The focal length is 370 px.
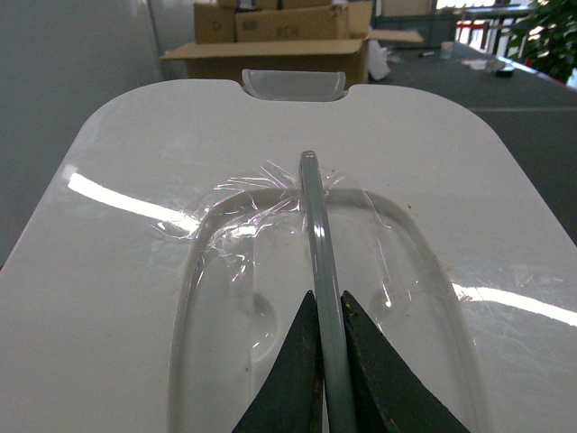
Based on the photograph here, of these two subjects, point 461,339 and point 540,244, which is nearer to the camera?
point 461,339

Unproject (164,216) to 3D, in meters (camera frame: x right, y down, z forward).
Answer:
(-0.053, -0.003, 0.147)

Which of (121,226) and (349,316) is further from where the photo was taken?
(121,226)

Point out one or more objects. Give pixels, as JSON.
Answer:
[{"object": "thin grey handle", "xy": [317, 262]}]

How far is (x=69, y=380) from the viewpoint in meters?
0.107

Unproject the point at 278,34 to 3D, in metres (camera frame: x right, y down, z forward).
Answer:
(-0.043, -0.477, 0.911)

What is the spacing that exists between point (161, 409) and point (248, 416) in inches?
2.15

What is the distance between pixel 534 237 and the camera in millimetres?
148

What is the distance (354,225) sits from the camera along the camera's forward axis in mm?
151

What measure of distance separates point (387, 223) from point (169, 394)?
102 millimetres

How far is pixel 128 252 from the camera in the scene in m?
0.135

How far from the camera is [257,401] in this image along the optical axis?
0.063 m

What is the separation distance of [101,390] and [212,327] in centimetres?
3.6

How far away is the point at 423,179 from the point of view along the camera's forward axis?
0.170m

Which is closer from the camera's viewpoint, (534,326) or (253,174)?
(534,326)

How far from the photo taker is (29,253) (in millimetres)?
135

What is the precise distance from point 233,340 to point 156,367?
0.079ft

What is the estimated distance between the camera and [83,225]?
0.143 m
